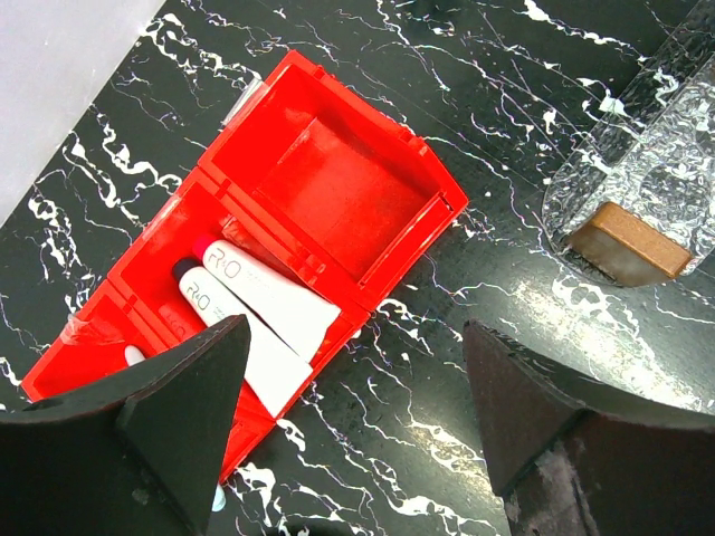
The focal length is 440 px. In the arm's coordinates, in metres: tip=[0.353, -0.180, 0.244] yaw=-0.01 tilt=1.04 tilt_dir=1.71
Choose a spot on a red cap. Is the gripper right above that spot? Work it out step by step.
Red cap: at (205, 240)
Where the gripper would land: (419, 337)
Offset right in the picture: about -0.191 m
Offset up in the picture: about 0.084 m
Picture right, in the arm's axes = (cos(yaw), sin(yaw)) = (cos(-0.01), sin(-0.01)) = (1.000, -0.010)
Picture up, in the arm's axes = (-sin(yaw), cos(yaw)) = (0.010, 1.000)
Move = offset right * picture right + offset up * picture up = -0.191 * (1.000, -0.010) + 0.084 * (0.010, 1.000) = (-0.190, 0.086) m
New position = tip + move = (0.353, -0.180) + (-0.190, 0.086) = (0.163, -0.094) m
Distance to move = sqrt((-0.190)^2 + 0.086^2) = 0.209 m
Lined up (within 0.02 m)? 0.209 >= 0.02, so no
